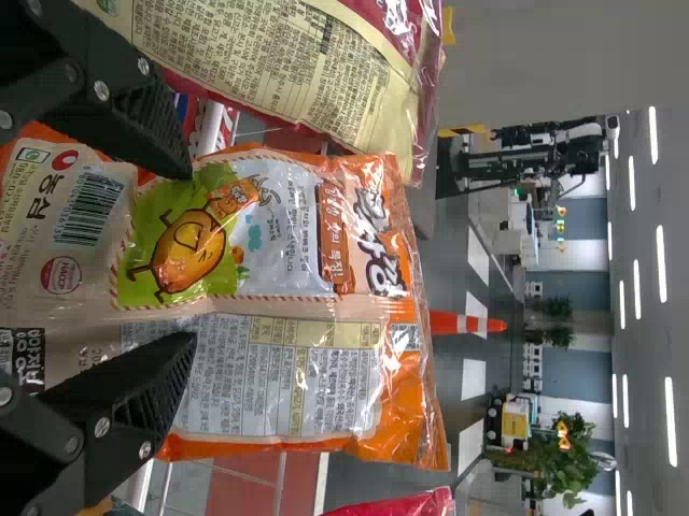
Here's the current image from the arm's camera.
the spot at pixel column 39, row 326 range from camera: 0.145 meters
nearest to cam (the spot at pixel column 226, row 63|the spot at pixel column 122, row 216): the spot at pixel column 122, row 216
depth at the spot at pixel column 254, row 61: 0.206 meters
